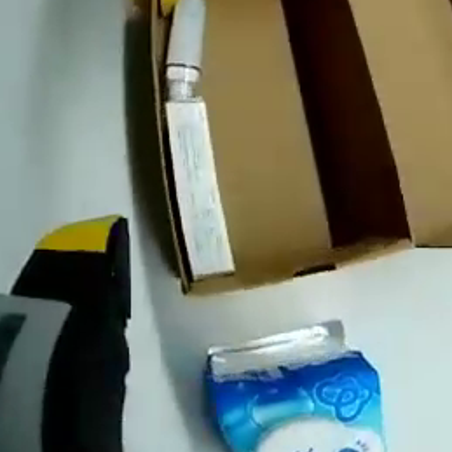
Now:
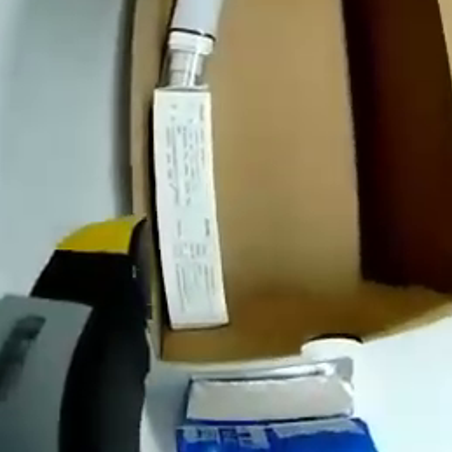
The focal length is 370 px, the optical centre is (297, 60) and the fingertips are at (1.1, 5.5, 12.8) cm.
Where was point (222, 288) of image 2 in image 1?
[228, 244]
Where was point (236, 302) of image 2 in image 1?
[239, 254]
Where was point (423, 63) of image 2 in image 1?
[352, 71]
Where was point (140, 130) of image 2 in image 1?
[159, 127]
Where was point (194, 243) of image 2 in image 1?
[204, 209]
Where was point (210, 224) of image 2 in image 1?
[214, 194]
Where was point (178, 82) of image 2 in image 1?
[178, 100]
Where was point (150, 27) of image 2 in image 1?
[155, 59]
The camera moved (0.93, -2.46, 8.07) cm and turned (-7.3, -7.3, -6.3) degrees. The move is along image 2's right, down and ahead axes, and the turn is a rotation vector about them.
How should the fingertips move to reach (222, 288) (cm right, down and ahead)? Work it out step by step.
In image 1: (228, 244)
Lens distortion: too large to triangulate
Estimated depth ≈ 14.8 cm
Right of the camera ≈ -3.5 cm
Down from the camera ≈ 10.8 cm
Offset = (right, down, depth) - fingertips = (-3.5, 10.8, 14.8) - (1.1, 5.5, 12.8) = (-4.6, 5.3, 2.0) cm
If I closed now, would that point be between the fingertips? no
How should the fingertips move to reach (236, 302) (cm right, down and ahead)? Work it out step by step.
In image 1: (239, 254)
Lens distortion: too large to triangulate
Estimated depth ≈ 18.5 cm
Right of the camera ≈ -3.6 cm
Down from the camera ≈ 14.5 cm
Offset = (right, down, depth) - fingertips = (-3.6, 14.5, 18.5) - (1.1, 5.5, 12.8) = (-4.7, 9.0, 5.7) cm
If I closed now, would that point be between the fingertips? no
